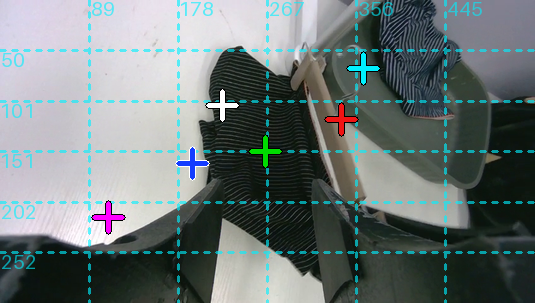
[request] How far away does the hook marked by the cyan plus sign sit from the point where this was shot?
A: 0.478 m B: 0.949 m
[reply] A
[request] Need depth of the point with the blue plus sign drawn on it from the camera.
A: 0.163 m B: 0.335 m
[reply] B
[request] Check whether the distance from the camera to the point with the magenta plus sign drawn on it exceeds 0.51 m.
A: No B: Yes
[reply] A
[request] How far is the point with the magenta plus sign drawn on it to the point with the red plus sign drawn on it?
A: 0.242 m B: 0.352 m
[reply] B
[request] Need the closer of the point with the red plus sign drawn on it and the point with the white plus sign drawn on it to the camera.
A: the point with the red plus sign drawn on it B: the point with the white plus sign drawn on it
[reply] B
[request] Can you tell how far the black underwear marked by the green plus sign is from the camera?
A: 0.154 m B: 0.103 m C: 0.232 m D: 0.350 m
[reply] D
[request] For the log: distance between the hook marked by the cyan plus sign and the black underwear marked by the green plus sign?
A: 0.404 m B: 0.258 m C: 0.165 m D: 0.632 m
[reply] B
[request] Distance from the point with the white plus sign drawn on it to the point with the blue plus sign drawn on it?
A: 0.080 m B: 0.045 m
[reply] A
